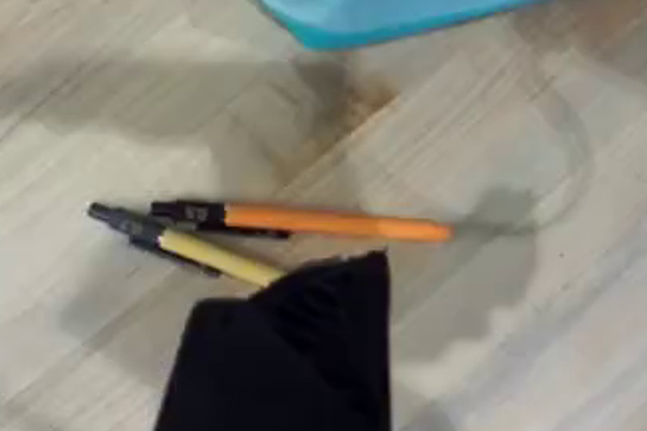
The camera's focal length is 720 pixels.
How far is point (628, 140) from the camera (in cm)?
39.8
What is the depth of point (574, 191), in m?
0.392
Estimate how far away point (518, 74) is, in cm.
37.8
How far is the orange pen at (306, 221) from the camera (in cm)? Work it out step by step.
Real span: about 14.4 cm
Opposite edges: (153, 213), (450, 230)
Span in the image = sqrt((450 - 153)^2 + (230 - 213)^2) = 297 px
Distance = focal length * real span / span in the image = 720 * 14.4 / 297 = 34.9 cm
